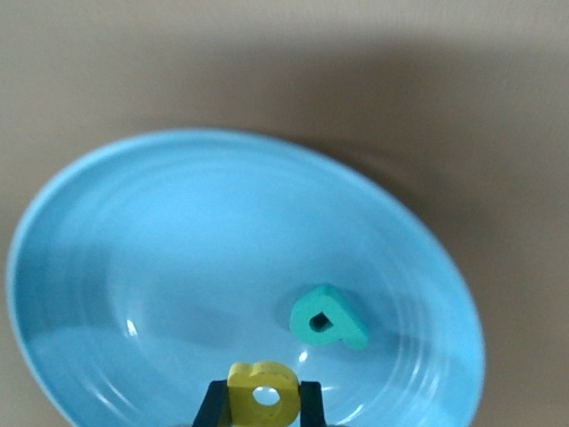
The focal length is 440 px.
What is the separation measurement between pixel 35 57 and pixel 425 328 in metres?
0.18

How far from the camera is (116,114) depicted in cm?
17.4

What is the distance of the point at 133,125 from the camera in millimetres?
175

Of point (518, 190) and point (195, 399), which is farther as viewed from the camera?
point (195, 399)

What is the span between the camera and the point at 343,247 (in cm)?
17.2

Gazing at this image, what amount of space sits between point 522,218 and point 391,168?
2.08 inches

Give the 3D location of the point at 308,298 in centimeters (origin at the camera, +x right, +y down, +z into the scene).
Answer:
(1.0, 3.6, 18.0)

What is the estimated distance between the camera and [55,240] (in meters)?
0.18

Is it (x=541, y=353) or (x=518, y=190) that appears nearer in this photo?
(x=518, y=190)

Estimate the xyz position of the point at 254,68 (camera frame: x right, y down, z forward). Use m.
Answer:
(-0.011, -0.051, 0.159)

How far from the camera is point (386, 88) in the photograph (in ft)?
0.50

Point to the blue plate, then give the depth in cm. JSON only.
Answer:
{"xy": [73, 236], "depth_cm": 18.1}

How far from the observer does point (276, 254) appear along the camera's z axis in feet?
0.59

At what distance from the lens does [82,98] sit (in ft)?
0.57

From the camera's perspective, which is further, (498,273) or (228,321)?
(228,321)

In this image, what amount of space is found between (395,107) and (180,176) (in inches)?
3.28

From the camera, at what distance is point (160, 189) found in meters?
0.17

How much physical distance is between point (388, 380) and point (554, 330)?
0.07m
